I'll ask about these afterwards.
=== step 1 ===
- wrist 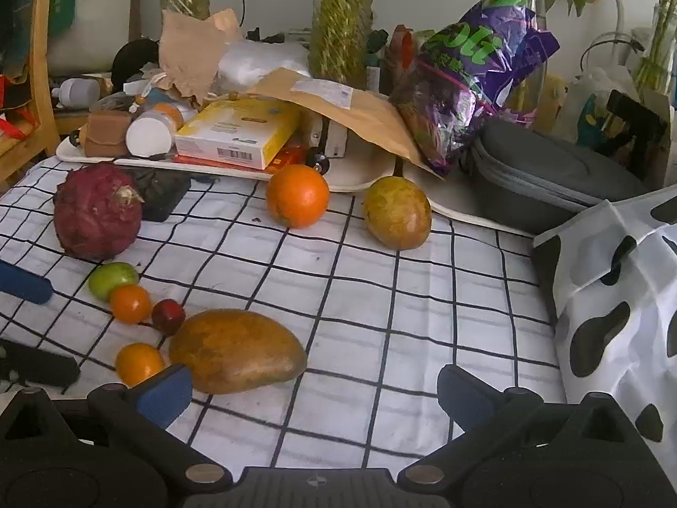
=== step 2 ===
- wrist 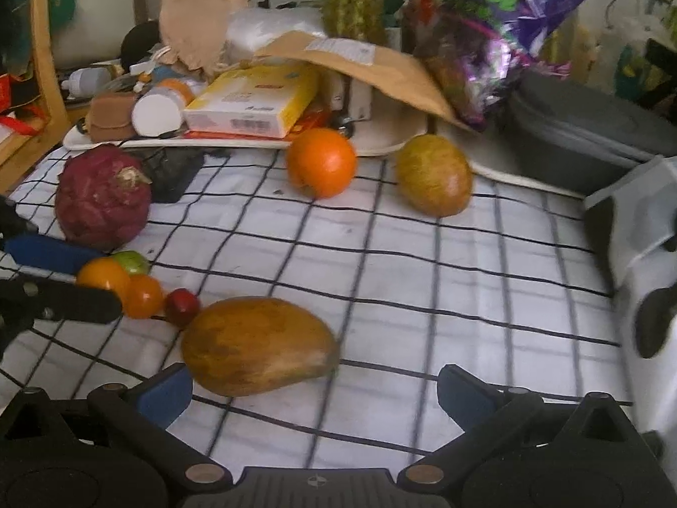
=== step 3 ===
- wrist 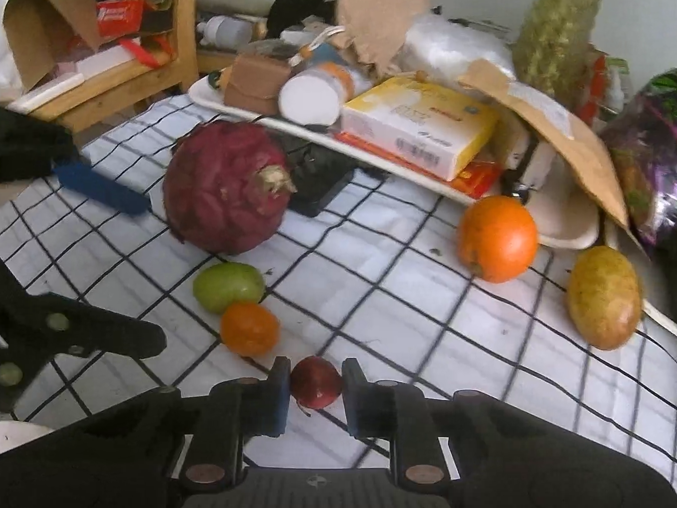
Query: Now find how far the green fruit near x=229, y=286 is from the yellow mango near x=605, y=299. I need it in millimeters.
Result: 209 millimeters.
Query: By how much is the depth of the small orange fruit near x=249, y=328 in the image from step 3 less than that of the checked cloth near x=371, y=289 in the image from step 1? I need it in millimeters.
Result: 94 millimeters.
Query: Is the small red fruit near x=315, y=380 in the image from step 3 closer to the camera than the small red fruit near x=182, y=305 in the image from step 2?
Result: Yes.
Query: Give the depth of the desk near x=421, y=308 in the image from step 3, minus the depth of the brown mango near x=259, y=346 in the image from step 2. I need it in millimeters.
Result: 42 millimeters.
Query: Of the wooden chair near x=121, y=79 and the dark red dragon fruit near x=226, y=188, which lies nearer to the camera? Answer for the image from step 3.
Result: The dark red dragon fruit.
